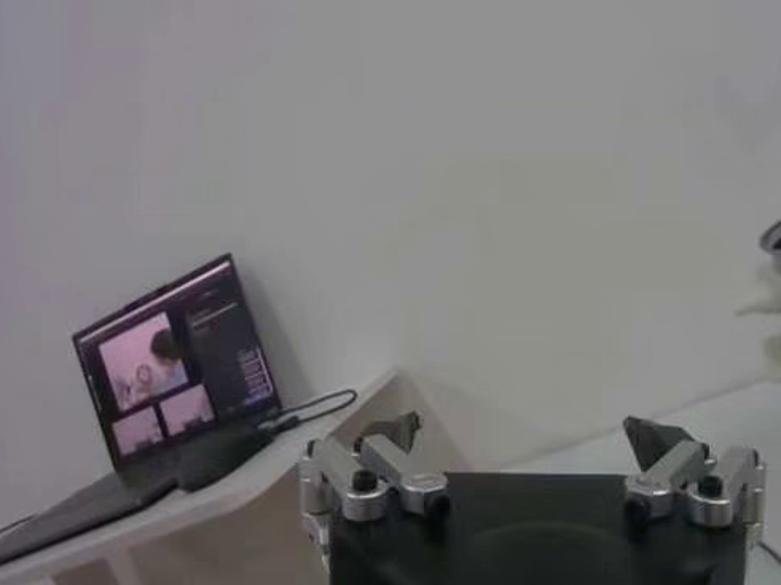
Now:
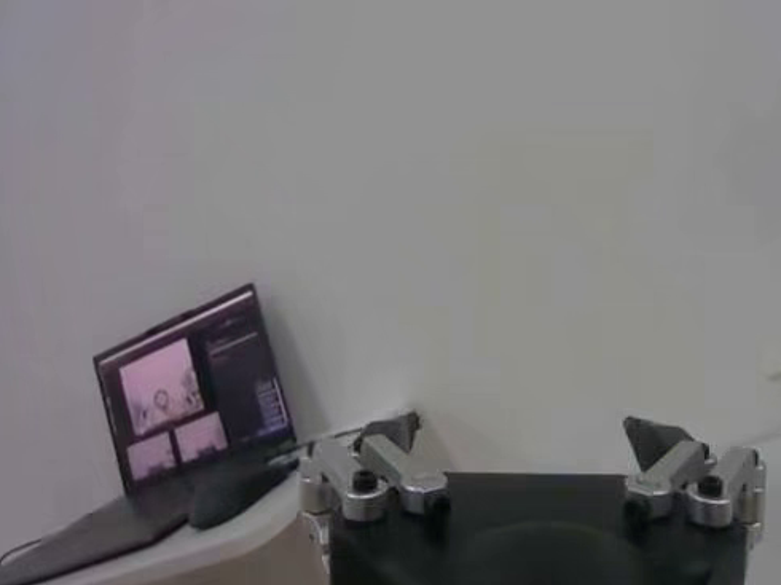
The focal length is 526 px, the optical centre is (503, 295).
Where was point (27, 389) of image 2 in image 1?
[5, 371]
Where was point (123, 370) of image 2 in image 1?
[103, 347]
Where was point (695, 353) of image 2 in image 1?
[672, 304]
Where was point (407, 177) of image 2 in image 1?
[381, 140]
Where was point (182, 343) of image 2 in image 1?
[161, 317]
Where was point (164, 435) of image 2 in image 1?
[150, 410]
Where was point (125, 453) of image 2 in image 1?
[111, 429]
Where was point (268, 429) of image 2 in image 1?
[253, 398]
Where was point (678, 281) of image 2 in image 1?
[653, 234]
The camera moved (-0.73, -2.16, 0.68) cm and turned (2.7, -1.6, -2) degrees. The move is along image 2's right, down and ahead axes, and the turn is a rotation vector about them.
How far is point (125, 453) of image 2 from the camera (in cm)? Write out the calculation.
Match in image 1: (111, 429)
Lens distortion: small
With the camera's turn undone = (111, 429) rotated by (-2.7, 1.6, 2) degrees = (124, 439)
Shift in y = 439 − 453 = -14 px
Pixels from centre = 439 − 295 = 144 px
Depth = (focal length × move down − pixels from centre × move ahead) / shift = (526 × (-2.16) − 144 × 0.68) / (-14) = (-1136.16 − 97.92) / (-14) = -1234.08 / (-14) = 88.1 cm
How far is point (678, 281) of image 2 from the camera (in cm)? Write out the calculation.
Match in image 1: (653, 234)
Lens distortion: small
With the camera's turn undone = (653, 234) rotated by (-2.7, 1.6, 2) degrees = (670, 264)
Shift in y = 264 − 281 = -17 px
Pixels from centre = 264 − 295 = -31 px
Depth = (focal length × move down − pixels from centre × move ahead) / shift = (526 × (-2.16) − (-31) × 0.68) / (-17) = (-1136.16 − (-21.08)) / (-17) = -1115.08 / (-17) = 65.6 cm
